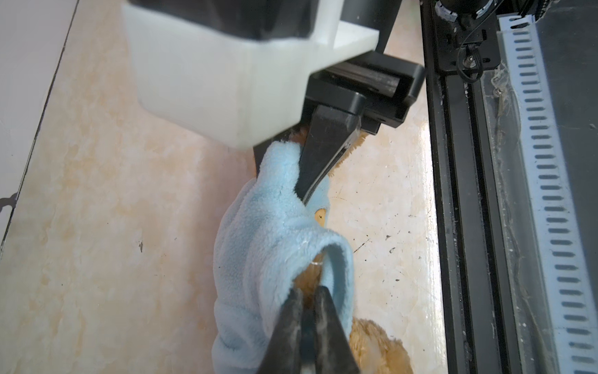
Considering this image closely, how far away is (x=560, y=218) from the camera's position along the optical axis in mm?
239

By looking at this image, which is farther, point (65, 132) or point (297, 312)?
point (65, 132)

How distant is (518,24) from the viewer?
0.28 m

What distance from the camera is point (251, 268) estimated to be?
0.11 m

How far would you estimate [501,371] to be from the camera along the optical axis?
0.775ft

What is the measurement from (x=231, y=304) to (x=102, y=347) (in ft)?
1.20

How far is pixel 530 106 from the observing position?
26.1cm

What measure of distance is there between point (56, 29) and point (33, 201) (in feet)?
1.20

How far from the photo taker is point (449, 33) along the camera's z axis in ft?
0.95

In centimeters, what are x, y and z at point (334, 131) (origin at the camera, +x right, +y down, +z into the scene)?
(1.7, -2.5, 10.7)

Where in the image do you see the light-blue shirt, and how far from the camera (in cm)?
(257, 246), 10.6 cm

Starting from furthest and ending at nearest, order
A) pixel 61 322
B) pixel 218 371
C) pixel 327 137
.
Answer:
pixel 61 322
pixel 218 371
pixel 327 137

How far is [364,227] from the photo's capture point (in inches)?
11.31

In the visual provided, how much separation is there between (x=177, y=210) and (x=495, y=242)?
413 millimetres

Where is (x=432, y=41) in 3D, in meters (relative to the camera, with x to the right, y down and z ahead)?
(0.187, -0.190, 0.304)

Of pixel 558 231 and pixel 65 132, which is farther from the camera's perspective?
pixel 65 132

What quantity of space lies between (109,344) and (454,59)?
594mm

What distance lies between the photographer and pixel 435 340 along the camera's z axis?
25.3 cm
